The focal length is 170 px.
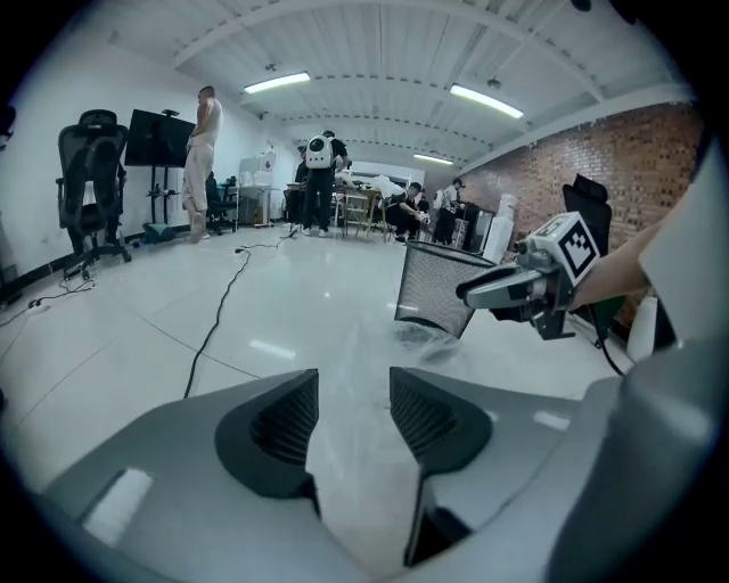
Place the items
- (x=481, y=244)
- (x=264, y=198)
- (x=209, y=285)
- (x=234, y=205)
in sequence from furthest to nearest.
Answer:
(x=481, y=244) > (x=264, y=198) > (x=234, y=205) > (x=209, y=285)

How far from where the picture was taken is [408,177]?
476.0 cm

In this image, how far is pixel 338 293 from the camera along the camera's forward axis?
718mm

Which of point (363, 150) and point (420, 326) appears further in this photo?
point (363, 150)

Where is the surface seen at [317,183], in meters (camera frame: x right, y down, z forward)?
(-0.558, -1.388, 2.021)

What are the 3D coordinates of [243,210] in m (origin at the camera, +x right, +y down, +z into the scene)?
(-2.519, -1.719, 3.117)

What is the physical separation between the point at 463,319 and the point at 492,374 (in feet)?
0.634

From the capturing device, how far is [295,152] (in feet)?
14.923

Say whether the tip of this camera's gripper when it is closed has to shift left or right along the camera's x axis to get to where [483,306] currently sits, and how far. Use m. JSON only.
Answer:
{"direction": "right", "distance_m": 0.153}

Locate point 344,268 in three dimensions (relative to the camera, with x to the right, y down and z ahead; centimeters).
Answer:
(-9.6, -13.4, 107.1)

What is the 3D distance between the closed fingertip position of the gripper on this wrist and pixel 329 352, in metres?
0.316

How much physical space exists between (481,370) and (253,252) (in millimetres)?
1492

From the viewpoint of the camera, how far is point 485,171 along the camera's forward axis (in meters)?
3.317

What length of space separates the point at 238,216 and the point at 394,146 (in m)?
4.816

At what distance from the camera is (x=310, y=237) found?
86.62 inches

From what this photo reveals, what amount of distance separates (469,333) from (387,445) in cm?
49.2

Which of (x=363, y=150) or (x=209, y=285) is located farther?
(x=363, y=150)

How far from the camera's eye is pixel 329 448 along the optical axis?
201mm

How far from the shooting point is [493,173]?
300.8 centimetres

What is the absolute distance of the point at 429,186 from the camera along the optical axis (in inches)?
188.78

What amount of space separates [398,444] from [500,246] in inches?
138.49

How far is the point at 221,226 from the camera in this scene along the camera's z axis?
2520 millimetres

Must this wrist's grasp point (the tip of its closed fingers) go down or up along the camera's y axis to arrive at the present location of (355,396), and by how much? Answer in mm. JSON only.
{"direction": "down", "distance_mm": 151}

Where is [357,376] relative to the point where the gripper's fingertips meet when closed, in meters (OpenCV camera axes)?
(-0.014, 0.131, 0.231)

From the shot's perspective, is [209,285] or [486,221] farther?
[486,221]

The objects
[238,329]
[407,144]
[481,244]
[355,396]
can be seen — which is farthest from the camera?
[407,144]
